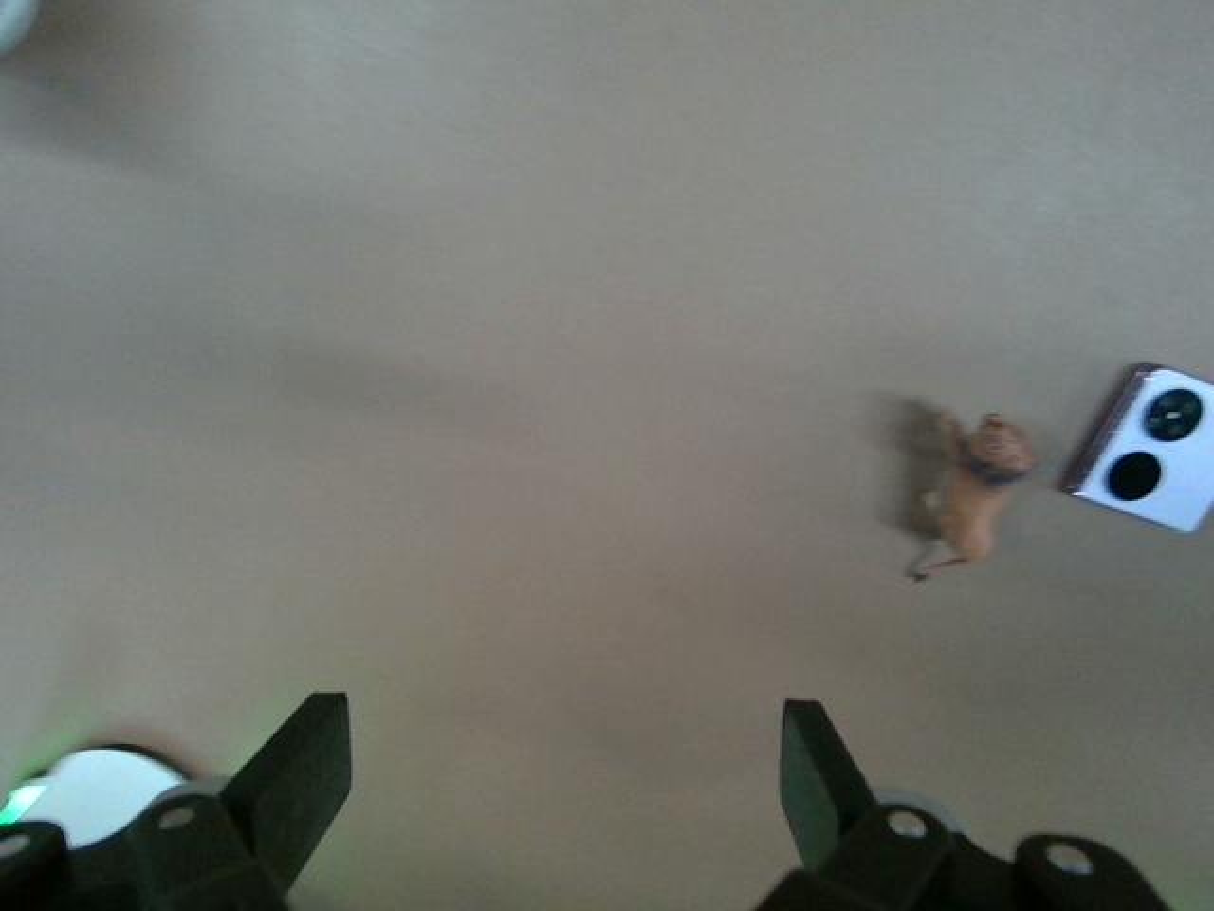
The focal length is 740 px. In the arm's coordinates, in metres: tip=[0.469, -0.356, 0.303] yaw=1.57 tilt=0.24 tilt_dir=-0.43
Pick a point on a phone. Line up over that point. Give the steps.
Phone: at (1142, 446)
Going straight down, the gripper lands at: (644, 416)
Offset right in the picture: about 0.284 m
Offset up in the picture: about -0.013 m
Picture right, in the arm's axes = (cos(yaw), sin(yaw)) = (cos(1.57), sin(1.57)) = (0.001, 1.000)
Picture up, in the arm's axes = (-sin(yaw), cos(yaw)) = (-1.000, 0.001)
Move = offset right * picture right + offset up * picture up = 0.284 * (0.001, 1.000) + (-0.013) * (-1.000, 0.001) = (0.013, 0.284) m
Goal = tip + move = (0.469, -0.356) + (0.013, 0.284) = (0.482, -0.072) m
Length of the move = sqrt(0.013^2 + 0.284^2) = 0.284 m
Lined up before the move (within 0.02 m)? 0.284 >= 0.02, so no
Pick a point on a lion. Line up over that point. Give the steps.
Lion: at (977, 490)
Going straight down, the gripper lands at: (644, 416)
Offset right in the picture: about 0.184 m
Offset up in the picture: about -0.029 m
Picture right, in the arm's axes = (cos(yaw), sin(yaw)) = (cos(1.57), sin(1.57)) = (0.001, 1.000)
Picture up, in the arm's axes = (-sin(yaw), cos(yaw)) = (-1.000, 0.001)
Move = offset right * picture right + offset up * picture up = 0.184 * (0.001, 1.000) + (-0.029) * (-1.000, 0.001) = (0.029, 0.184) m
Goal = tip + move = (0.469, -0.356) + (0.029, 0.184) = (0.498, -0.172) m
Length of the move = sqrt(0.029^2 + 0.184^2) = 0.186 m
Lined up before the move (within 0.02 m)? 0.186 >= 0.02, so no
